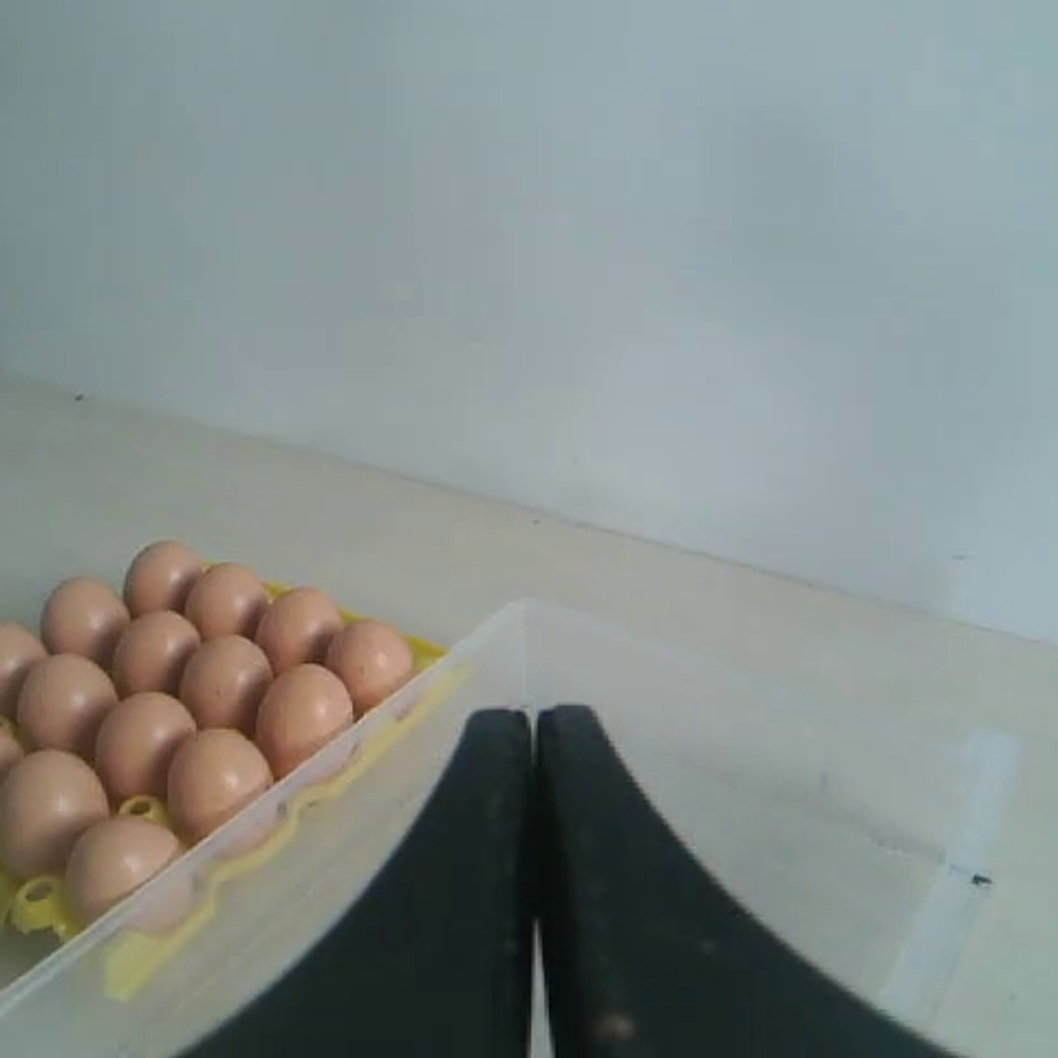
Check whether the width of the eggs is under 74 mm. -> yes
distance from camera to the eggs in mm? -> about 459 mm
Depth to the box, please. (in mm) -> about 470 mm
